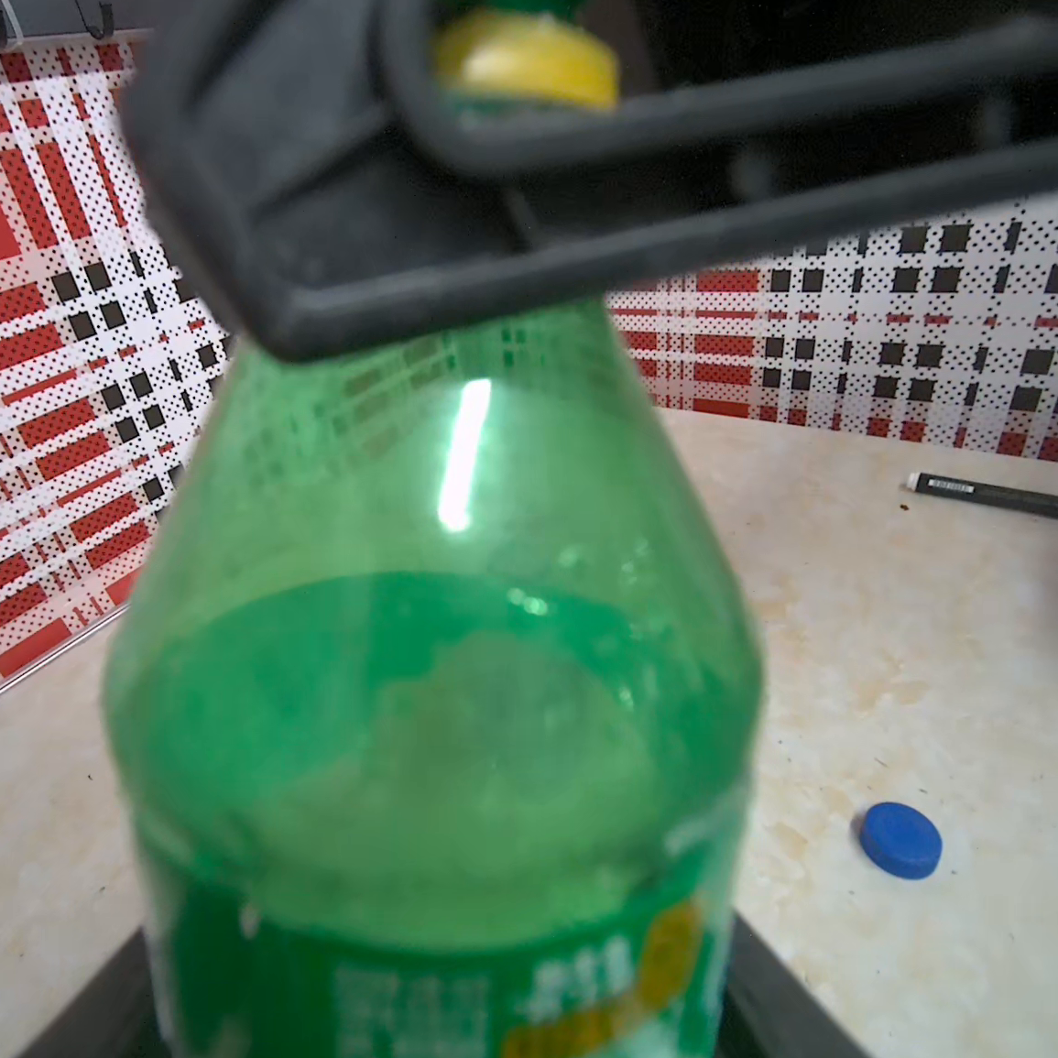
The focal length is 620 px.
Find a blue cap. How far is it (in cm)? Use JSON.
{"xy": [900, 840], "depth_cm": 31.0}
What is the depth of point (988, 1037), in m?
0.26
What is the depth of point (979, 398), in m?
0.60
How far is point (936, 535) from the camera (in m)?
0.50
